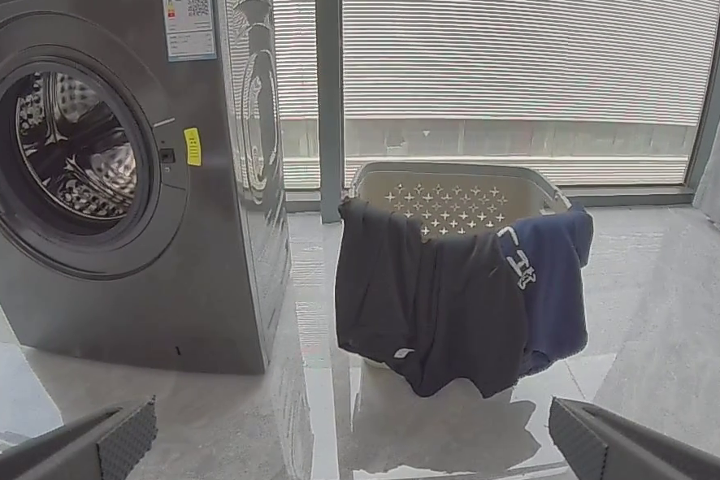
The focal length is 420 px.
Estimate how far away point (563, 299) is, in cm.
61.0
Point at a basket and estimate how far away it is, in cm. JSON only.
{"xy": [457, 198], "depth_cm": 87.8}
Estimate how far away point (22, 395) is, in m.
0.691
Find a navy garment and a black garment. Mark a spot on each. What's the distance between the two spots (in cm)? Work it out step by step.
Navy garment: at (544, 250), depth ≈ 60.5 cm
Black garment: at (435, 310), depth ≈ 65.4 cm
Offset across the image ≈ 18.8 cm
Depth offset = 65.4 - 60.5 = 4.9 cm
Straight-line distance = sqrt(offset across the image^2 + depth offset^2) = sqrt(18.8^2 + 4.9^2) = 19.4 cm
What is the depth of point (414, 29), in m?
1.255
